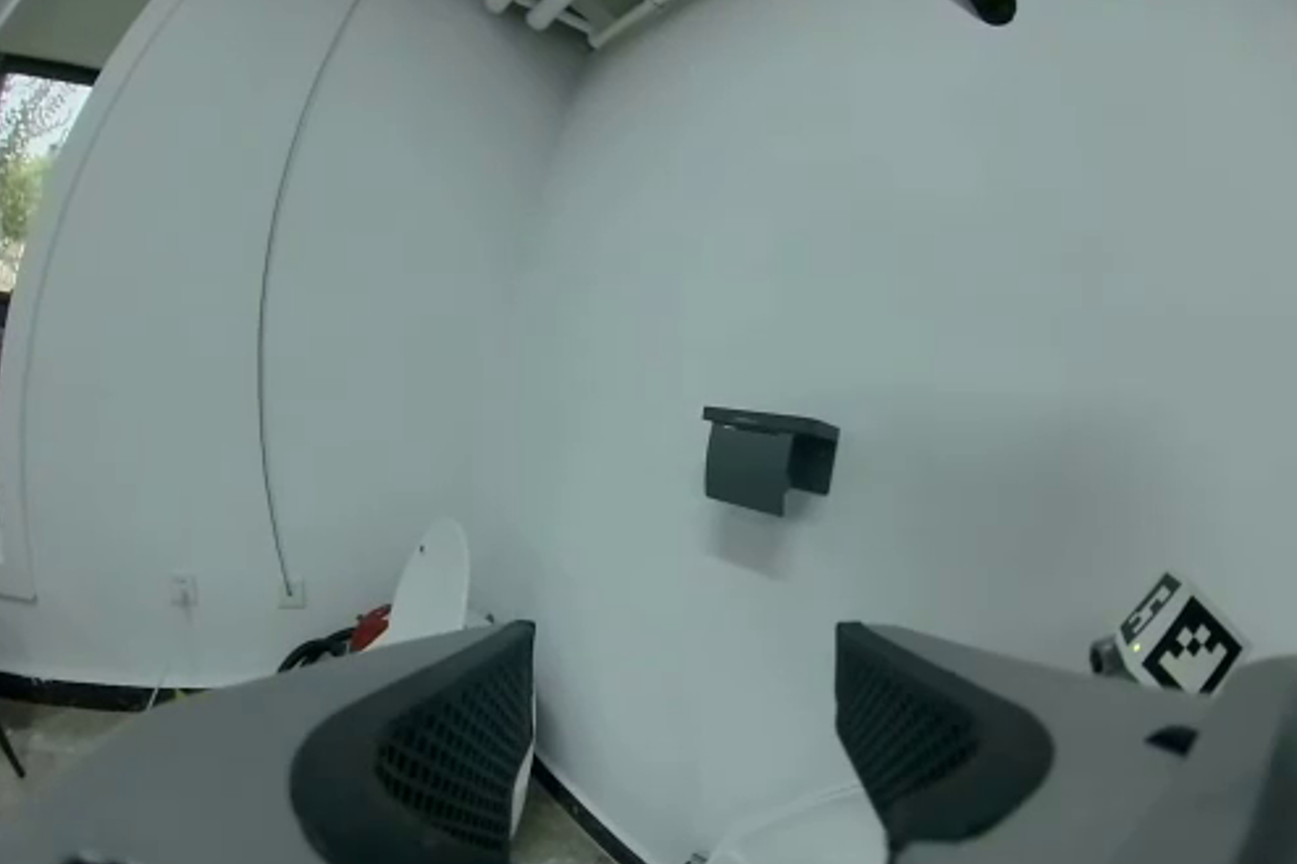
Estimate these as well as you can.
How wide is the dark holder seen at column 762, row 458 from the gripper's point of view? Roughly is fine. About 13 centimetres
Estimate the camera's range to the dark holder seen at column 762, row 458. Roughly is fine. About 51 centimetres
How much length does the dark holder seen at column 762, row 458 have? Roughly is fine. About 18 centimetres
